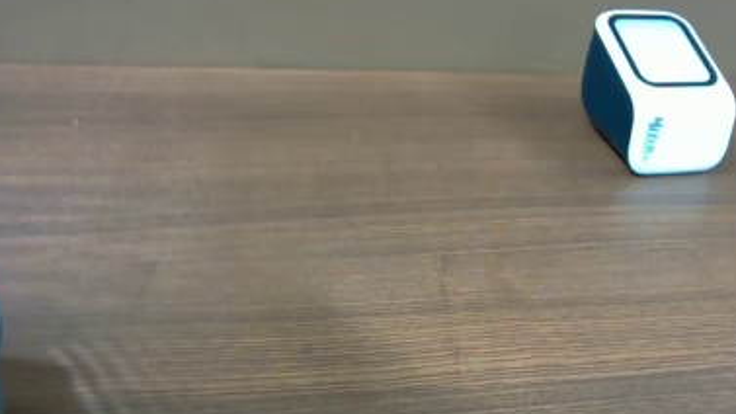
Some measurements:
closer to camera (pixel (674, 354) vs pixel (65, 86)) ... Pixel (674, 354)
far object pixel (651, 284) vs pixel (465, 41) ... Pixel (465, 41)
pixel (418, 387) camera depth ... 299 mm
z offset pixel (690, 14) from pixel (323, 407) ... 309 mm
pixel (323, 407) to pixel (651, 284) straight line ... 210 mm
dist pixel (65, 86) to pixel (690, 14) ... 568 mm
3D distance between pixel (418, 387) and pixel (674, 354) ... 140 mm
